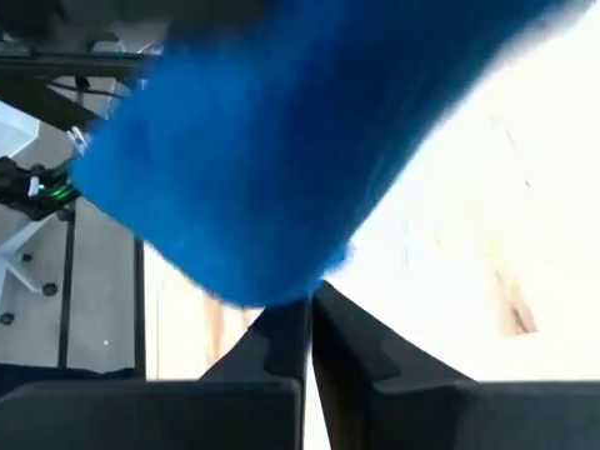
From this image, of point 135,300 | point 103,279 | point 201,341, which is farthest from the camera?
point 103,279

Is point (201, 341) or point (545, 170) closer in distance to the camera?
point (545, 170)

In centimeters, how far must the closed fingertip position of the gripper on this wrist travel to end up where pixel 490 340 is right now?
24.9

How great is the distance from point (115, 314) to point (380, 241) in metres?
1.533

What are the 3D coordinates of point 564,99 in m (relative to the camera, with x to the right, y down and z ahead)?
(0.205, -0.098, 0.327)

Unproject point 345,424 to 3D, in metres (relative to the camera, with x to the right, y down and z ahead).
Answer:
(0.008, 0.036, 0.073)

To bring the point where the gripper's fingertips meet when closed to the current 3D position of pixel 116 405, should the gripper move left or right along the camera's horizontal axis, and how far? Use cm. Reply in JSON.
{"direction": "left", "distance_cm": 1.9}

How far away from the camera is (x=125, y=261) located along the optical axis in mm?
1671

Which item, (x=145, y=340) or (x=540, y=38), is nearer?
(x=540, y=38)

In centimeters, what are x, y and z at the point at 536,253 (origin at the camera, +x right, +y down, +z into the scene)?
(17.3, 2.1, 30.8)

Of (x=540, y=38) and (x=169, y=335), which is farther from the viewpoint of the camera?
(x=169, y=335)

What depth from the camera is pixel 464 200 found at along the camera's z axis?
343mm

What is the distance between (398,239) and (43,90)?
429mm

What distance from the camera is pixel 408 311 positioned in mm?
341

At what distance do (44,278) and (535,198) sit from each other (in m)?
2.177

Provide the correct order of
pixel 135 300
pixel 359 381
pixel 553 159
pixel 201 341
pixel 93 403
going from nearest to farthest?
pixel 93 403 → pixel 359 381 → pixel 553 159 → pixel 201 341 → pixel 135 300

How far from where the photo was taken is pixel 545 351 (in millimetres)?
289

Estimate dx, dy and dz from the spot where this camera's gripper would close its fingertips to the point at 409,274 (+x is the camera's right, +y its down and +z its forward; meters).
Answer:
(0.089, 0.023, 0.239)

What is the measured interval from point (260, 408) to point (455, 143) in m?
0.364

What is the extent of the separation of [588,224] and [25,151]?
10.283 feet

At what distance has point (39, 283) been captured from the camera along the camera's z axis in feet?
6.304

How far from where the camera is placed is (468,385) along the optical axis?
3.7cm

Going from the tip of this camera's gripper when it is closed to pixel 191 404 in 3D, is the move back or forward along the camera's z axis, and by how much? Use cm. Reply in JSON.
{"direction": "back", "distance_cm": 7.5}

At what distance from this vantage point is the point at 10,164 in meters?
0.616

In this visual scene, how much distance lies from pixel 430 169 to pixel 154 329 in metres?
0.362

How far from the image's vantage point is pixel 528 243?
313mm

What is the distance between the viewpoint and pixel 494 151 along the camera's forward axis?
1.124 ft
